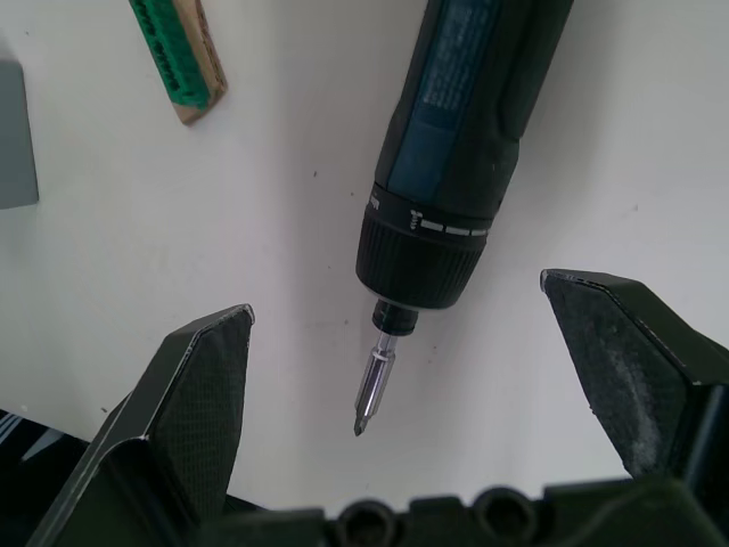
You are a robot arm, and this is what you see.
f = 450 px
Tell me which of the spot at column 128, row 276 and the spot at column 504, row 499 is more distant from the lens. the spot at column 128, row 276
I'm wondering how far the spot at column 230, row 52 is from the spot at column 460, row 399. ~0.180 m
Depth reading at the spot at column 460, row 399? ~0.194 m
